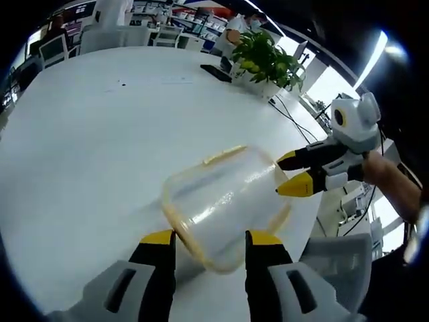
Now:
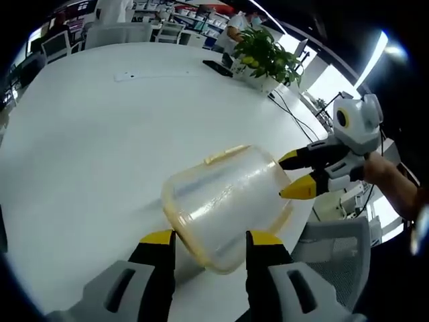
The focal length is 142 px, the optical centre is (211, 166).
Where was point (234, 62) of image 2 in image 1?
[233, 67]
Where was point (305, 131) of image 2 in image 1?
[305, 135]
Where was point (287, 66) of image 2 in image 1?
[288, 70]
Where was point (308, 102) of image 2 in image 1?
[308, 104]
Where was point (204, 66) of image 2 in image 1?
[202, 71]
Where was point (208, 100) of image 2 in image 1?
[207, 108]
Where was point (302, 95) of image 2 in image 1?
[302, 98]
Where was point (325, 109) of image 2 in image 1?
[325, 111]
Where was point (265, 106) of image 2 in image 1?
[265, 111]
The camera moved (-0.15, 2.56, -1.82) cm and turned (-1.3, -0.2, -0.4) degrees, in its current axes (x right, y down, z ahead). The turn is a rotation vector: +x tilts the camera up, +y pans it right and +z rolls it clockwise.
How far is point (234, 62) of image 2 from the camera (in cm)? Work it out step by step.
In image 1: (233, 67)
Lens distortion: too large to triangulate
Depth ≈ 61.2 cm
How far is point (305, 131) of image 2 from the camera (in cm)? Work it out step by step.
In image 1: (305, 135)
Lens distortion: too large to triangulate
Depth ≈ 65.9 cm
